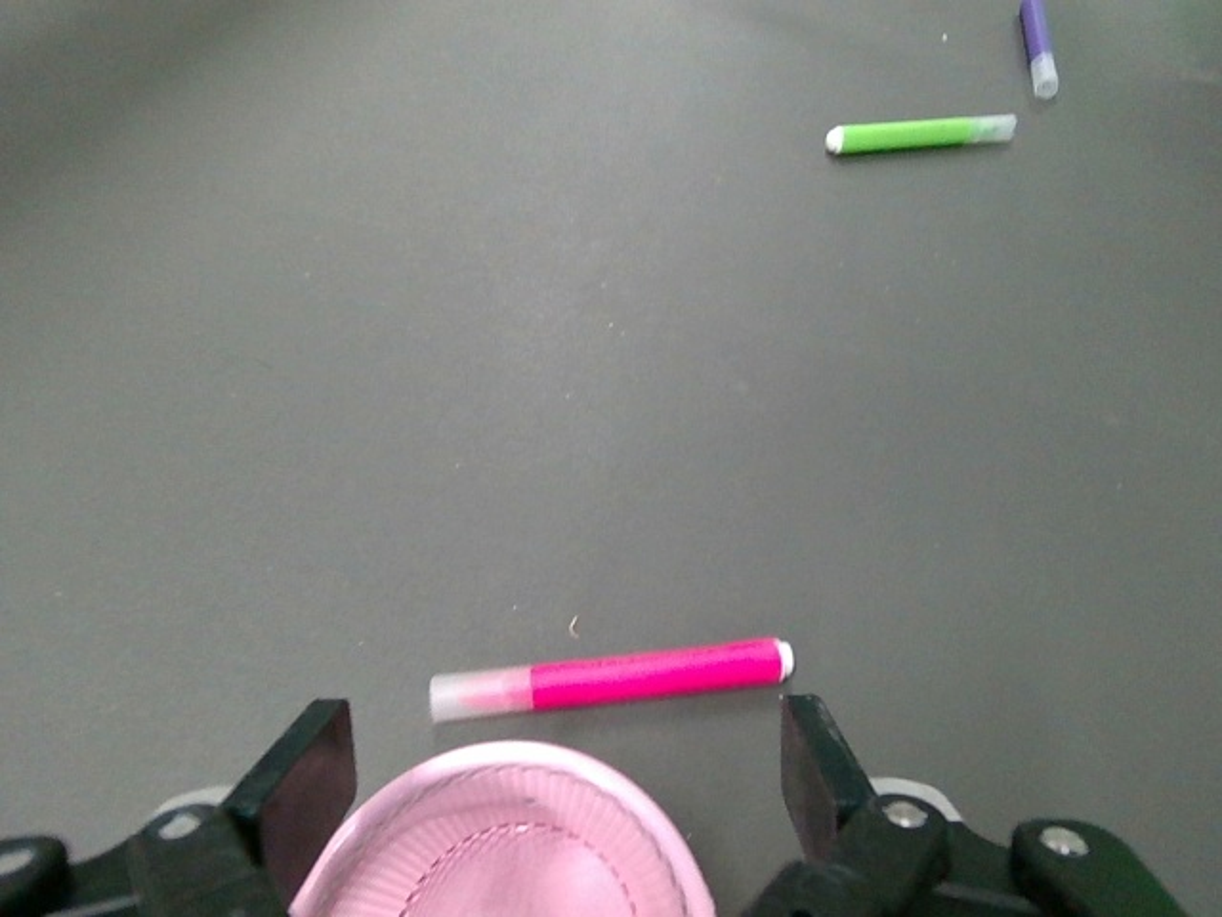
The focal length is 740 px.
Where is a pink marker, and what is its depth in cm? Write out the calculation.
Position in the image: (611, 679)
Endpoints: (431, 701), (793, 659)
Span in the image = √((793 − 431)² + (701 − 659)²) = 364 px
Physical span ≈ 13.5 cm
Distance = focal length × physical span / span in the image = 740 × 13.5 / 364 = 27.4 cm
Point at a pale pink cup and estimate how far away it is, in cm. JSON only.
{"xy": [506, 841], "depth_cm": 23.3}
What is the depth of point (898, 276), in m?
0.408
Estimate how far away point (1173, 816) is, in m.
0.263
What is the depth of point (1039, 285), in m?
0.412
